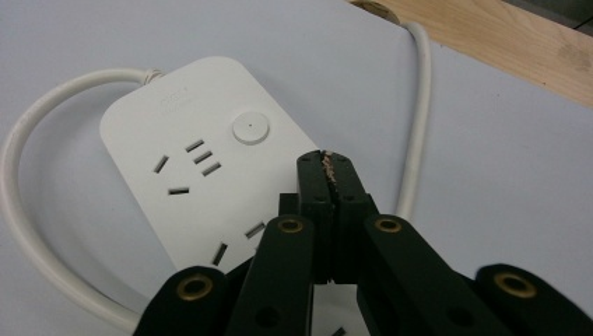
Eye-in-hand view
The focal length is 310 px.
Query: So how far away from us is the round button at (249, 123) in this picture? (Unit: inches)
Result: 4.8 inches
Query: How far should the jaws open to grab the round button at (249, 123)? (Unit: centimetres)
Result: 1.4 centimetres
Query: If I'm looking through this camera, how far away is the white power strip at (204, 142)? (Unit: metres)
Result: 0.120 metres
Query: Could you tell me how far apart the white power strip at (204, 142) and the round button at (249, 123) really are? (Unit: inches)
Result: 0.7 inches
